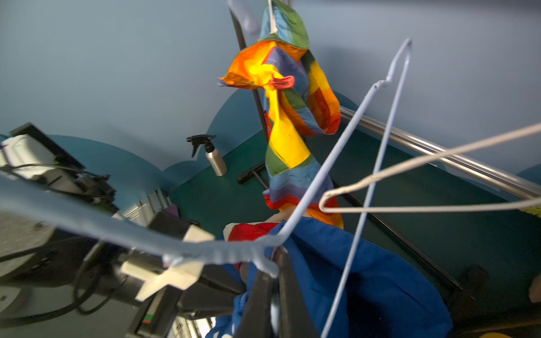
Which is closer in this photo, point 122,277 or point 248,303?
point 248,303

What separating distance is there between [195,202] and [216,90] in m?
0.395

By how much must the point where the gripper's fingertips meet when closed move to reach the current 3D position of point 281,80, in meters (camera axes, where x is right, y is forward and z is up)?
(0.013, 0.153, 0.148)

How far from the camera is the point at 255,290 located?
7.1 cm

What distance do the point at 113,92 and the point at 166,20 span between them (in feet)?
0.802

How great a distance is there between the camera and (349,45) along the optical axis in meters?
0.637

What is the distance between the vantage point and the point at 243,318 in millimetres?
61

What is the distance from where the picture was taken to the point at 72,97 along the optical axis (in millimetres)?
496

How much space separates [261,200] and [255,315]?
586 mm

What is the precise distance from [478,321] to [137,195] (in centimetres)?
93.5

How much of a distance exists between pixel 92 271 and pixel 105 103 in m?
0.523

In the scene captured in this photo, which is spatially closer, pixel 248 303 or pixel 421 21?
pixel 248 303

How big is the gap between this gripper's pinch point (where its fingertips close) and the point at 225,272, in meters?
0.123

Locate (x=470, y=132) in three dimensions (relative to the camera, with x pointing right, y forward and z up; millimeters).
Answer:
(538, 507, 68)

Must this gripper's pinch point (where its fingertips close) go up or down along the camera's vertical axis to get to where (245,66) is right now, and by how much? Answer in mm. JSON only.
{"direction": "up", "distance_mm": 188}

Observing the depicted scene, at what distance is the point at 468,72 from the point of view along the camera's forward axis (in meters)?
0.449

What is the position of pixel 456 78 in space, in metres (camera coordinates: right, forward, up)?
(0.465, 0.470, 0.189)

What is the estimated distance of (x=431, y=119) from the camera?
56.3cm

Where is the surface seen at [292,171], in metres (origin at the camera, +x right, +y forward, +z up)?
(0.036, 0.303, -0.016)

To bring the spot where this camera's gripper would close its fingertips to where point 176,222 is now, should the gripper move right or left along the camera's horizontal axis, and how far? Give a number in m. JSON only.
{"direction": "left", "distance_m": 0.073}

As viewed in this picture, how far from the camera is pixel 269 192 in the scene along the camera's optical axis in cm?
38.5

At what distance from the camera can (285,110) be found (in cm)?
31.3

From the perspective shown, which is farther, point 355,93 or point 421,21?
point 355,93

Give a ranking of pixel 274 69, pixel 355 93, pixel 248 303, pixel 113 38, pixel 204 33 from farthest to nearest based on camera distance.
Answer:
pixel 355 93, pixel 204 33, pixel 113 38, pixel 274 69, pixel 248 303

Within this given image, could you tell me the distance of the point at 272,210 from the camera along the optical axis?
1.994ft

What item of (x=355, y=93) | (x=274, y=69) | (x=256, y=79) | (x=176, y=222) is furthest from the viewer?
(x=355, y=93)

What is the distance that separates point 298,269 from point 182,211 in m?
0.535
